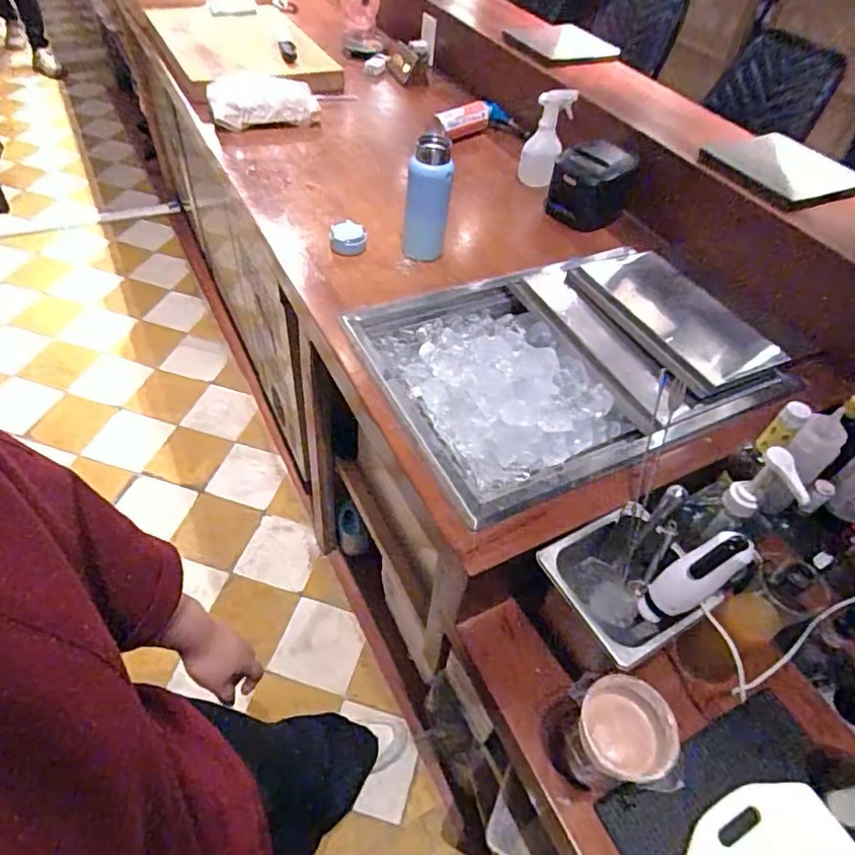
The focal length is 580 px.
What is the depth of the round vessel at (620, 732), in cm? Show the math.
Endpoints: (542, 732), (679, 732)
Physical span ≈ 15.4 cm
Span in pixels = 679 - 542 = 137 px
Depth = focal length · physical span / span in pixels = 580 · 15.4 / 137 = 65.2 cm
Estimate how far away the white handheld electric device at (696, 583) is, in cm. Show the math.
Endpoints: (640, 616), (749, 539)
Physical span ≈ 15.3 cm
Span in pixels = √((749 - 640)² + (616 - 539)²) = 133 px
Depth = focal length · physical span / span in pixels = 580 · 15.3 / 133 = 66.7 cm
